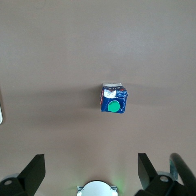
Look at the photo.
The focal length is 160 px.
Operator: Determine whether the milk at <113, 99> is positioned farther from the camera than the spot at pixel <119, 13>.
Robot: No
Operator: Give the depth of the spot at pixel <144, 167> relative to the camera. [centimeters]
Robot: About 12 cm
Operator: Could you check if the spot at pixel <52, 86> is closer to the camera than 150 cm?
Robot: Yes
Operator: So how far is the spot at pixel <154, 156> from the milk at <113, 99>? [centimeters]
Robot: About 41 cm
